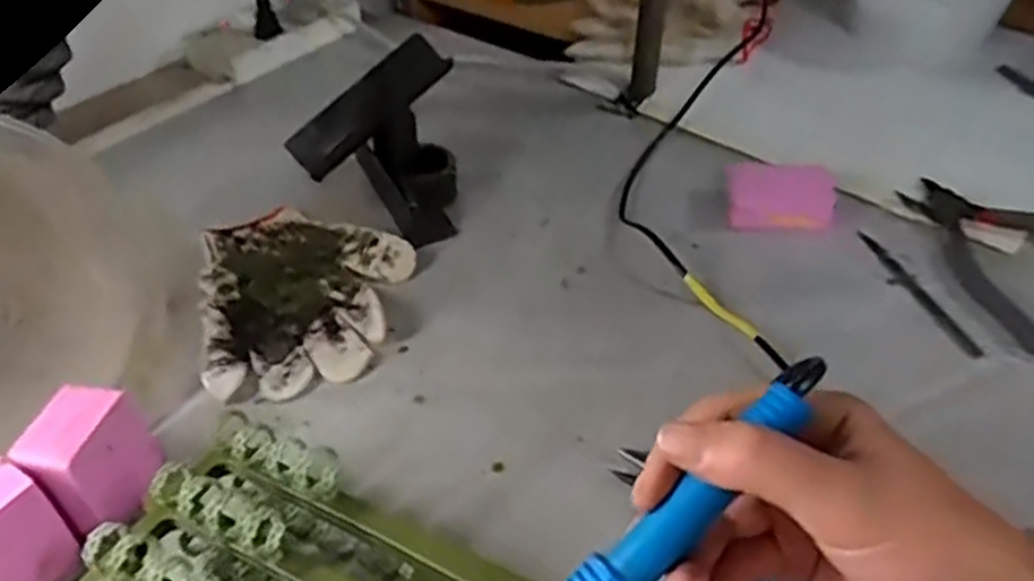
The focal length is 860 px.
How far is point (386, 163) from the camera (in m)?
0.611
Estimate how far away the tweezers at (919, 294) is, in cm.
59.9
